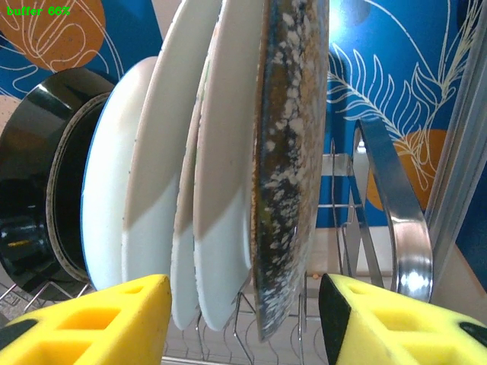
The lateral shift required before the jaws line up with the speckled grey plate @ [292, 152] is 1.4 cm right.
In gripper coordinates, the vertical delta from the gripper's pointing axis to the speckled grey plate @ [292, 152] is 4.0 cm up.
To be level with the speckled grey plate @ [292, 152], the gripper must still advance 1.6 cm.
